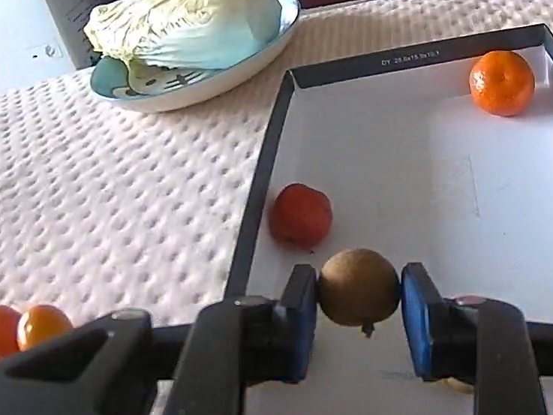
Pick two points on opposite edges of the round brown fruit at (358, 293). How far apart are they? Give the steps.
True span ~ 1.8 cm
Edges: (358, 248), (358, 327)
Span in pixels = 327 - 248 = 79 px
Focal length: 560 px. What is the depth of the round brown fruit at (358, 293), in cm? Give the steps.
Distance from the camera = focal length * true span / span in pixels = 560 * 1.8 / 79 = 12.8 cm
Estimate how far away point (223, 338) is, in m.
0.079
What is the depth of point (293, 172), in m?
0.319
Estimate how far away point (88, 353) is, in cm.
7.4
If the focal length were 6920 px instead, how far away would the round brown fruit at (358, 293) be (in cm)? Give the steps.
Distance from the camera = focal length * true span / span in pixels = 6920 * 1.8 / 79 = 157.7 cm
